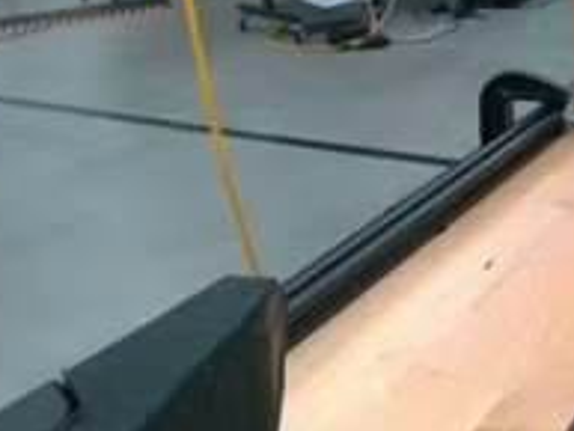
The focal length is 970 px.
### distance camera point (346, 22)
15.7 feet.

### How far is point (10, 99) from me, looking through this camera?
14.6 feet.

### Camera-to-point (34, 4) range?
19.7 feet.

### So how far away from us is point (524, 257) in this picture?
1.8 feet.

